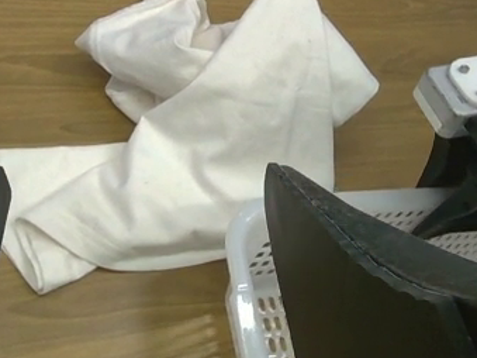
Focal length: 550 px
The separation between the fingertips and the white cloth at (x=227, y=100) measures 29 centimetres.
